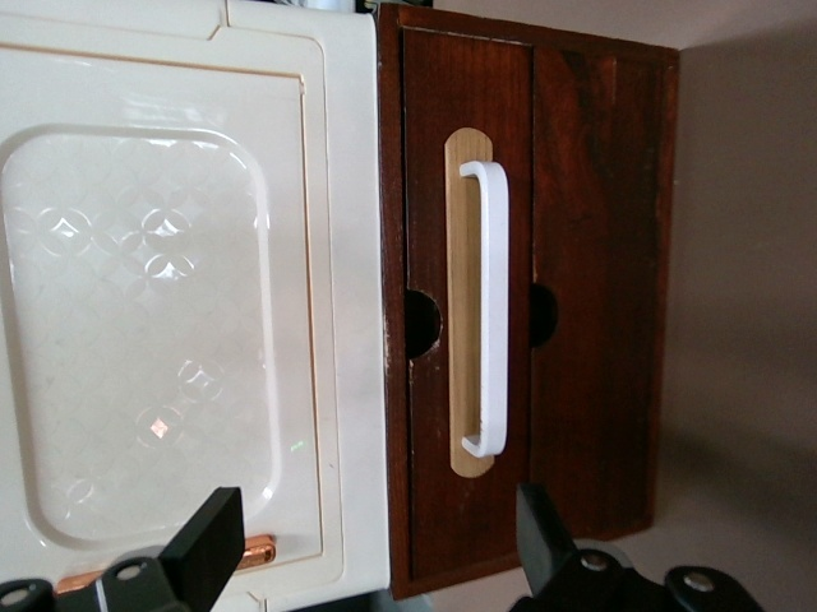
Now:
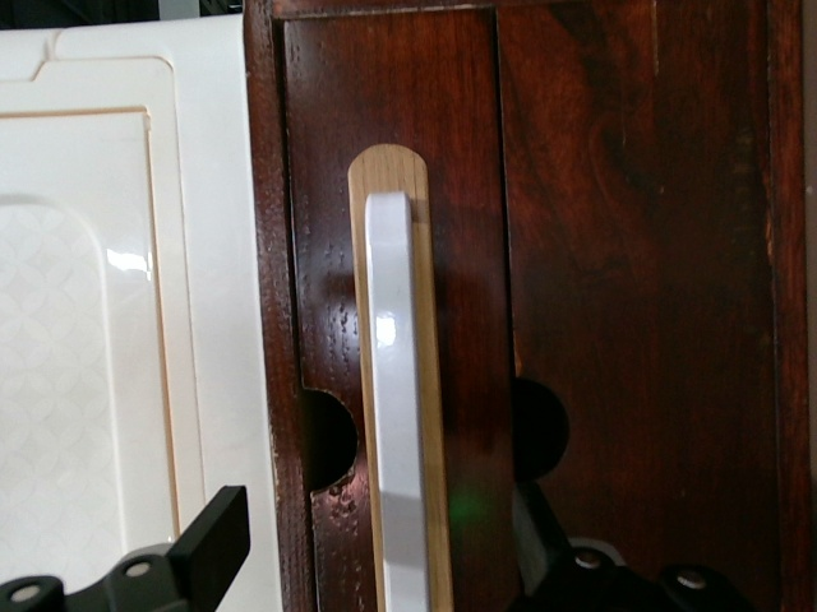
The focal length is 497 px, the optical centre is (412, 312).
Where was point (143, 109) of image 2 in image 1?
[299, 76]
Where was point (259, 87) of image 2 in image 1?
[387, 75]
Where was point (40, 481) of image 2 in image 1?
[199, 364]
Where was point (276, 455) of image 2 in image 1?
[388, 336]
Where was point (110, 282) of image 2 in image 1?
[267, 207]
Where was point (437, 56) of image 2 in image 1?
[500, 74]
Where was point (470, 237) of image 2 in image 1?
[513, 193]
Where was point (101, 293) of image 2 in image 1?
[258, 216]
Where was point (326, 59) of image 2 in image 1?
[433, 64]
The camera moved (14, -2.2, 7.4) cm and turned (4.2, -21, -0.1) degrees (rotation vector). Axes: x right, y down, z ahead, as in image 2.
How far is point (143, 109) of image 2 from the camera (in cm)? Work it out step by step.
Match in image 1: (299, 76)
Lens distortion: small
With the camera's turn undone = (299, 76) rotated by (-4.2, 21, 0.1) degrees = (485, 122)
Shift in x = 485 - 143 = 342 px
Pixels from centre = 485 - 412 = 73 px
Depth = (focal length * move right - pixels from centre * move ahead) / shift = (497 * 14 - 73 * 7.4) / 342 = (6958 - 540.2) / 342 = 6417.8 / 342 = 18.8 cm
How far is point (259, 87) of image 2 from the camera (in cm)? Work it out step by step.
Match in image 1: (387, 75)
Lens distortion: small
With the camera's turn undone = (387, 75) rotated by (-4.2, 21, 0.1) degrees = (573, 108)
Shift in x = 573 - 259 = 314 px
Pixels from centre = 573 - 412 = 161 px
Depth = (focal length * move right - pixels from centre * move ahead) / shift = (497 * 14 - 161 * 7.4) / 314 = (6958 - 1191.4) / 314 = 5766.6 / 314 = 18.4 cm
